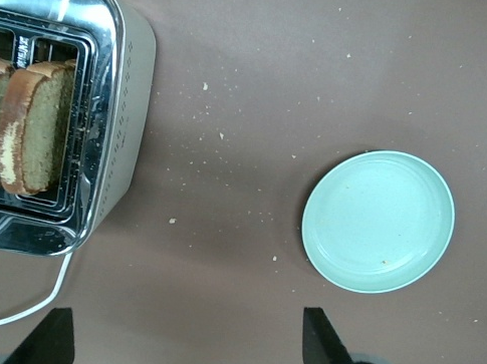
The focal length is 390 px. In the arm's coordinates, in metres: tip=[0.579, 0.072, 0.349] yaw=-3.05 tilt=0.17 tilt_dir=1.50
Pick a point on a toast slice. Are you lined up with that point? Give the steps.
Toast slice: at (35, 109)
Going straight down, the gripper lands at: (213, 147)
Error right in the image ~ -0.124 m
Error up in the image ~ 0.074 m
Image right, in the arm's axes = (cos(yaw), sin(yaw)) = (cos(-3.05), sin(-3.05)) = (-0.996, -0.091)
Image up, in the arm's axes = (-sin(yaw), cos(yaw)) = (0.091, -0.996)
Move = error right * image right + error up * image up = -0.124 * (-0.996, -0.091) + 0.074 * (0.091, -0.996) = (0.130, -0.062) m
Target = tip + move = (0.579, 0.072) + (0.130, -0.062) = (0.709, 0.010) m
Distance to move = sqrt(0.130**2 + (-0.062)**2) = 0.144 m
Lined up (within 0.02 m)? 0.144 >= 0.02, so no
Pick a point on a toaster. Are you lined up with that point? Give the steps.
Toaster: at (24, 11)
Going straight down, the gripper lands at: (213, 147)
Error right in the image ~ -0.138 m
Error up in the image ~ 0.146 m
Image right, in the arm's axes = (cos(yaw), sin(yaw)) = (cos(-3.05), sin(-3.05)) = (-0.996, -0.091)
Image up, in the arm's axes = (-sin(yaw), cos(yaw)) = (0.091, -0.996)
Move = error right * image right + error up * image up = -0.138 * (-0.996, -0.091) + 0.146 * (0.091, -0.996) = (0.151, -0.133) m
Target = tip + move = (0.579, 0.072) + (0.151, -0.133) = (0.730, -0.061) m
Distance to move = sqrt(0.151**2 + (-0.133)**2) = 0.201 m
Lined up (within 0.02 m)? 0.201 >= 0.02, so no
